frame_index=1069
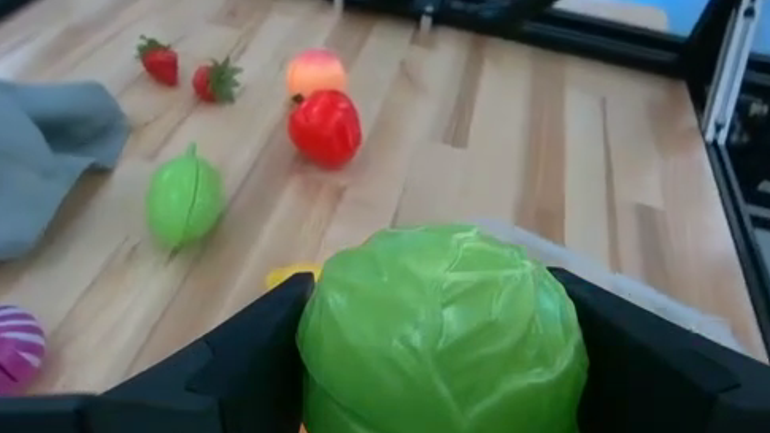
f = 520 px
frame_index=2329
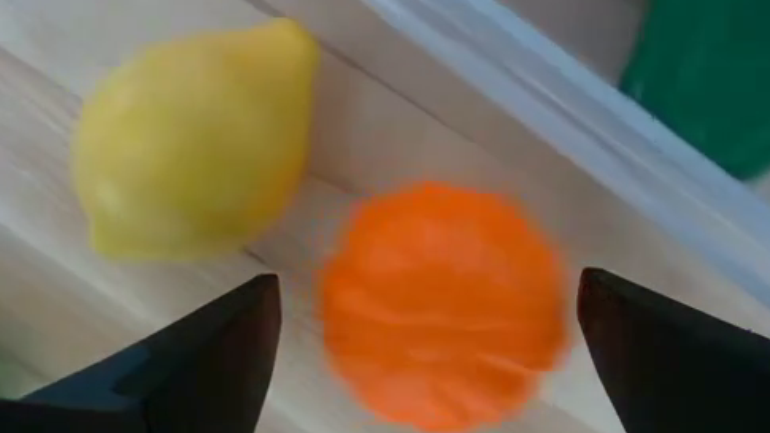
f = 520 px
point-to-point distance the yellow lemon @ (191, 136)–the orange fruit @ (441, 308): 5.4 cm.
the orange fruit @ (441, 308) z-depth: 9.2 cm.
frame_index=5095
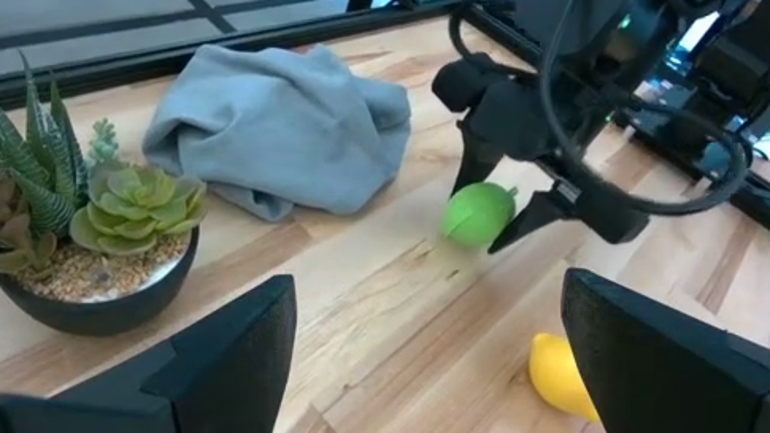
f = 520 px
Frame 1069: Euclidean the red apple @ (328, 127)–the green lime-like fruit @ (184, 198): 12.1 cm.
